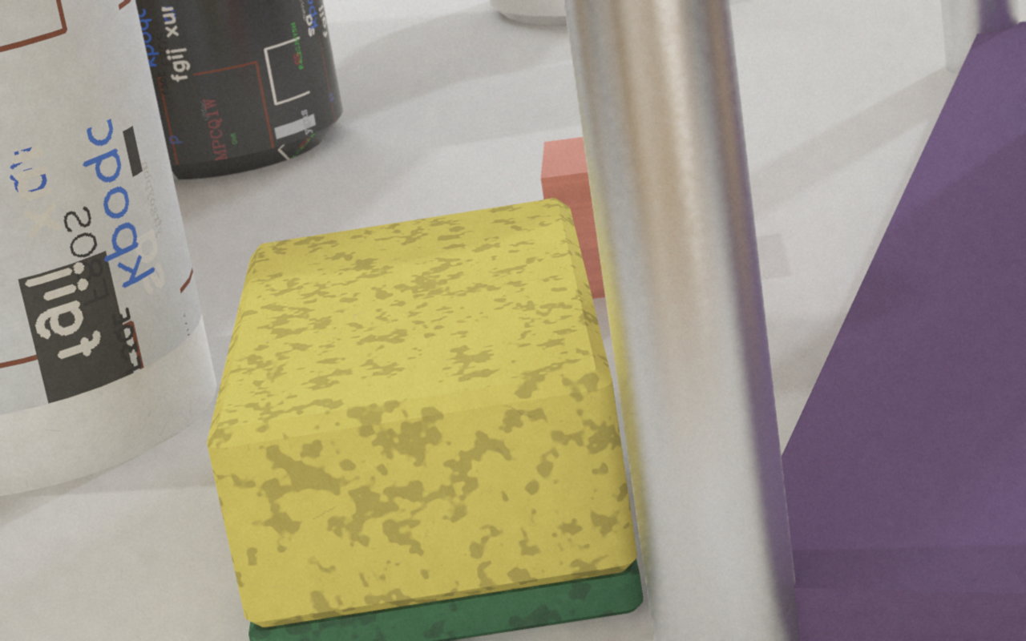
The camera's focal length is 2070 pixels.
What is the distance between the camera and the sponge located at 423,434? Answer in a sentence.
The depth is 10.9 inches.
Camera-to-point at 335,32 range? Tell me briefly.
Approximately 27.3 inches.
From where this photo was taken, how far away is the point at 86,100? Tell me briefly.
Roughly 13.9 inches from the viewpoint.
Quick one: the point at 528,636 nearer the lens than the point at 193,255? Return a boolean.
true
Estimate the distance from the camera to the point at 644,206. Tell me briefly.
About 9.6 inches from the camera.
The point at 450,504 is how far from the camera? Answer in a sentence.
I'd estimate 11.1 inches.
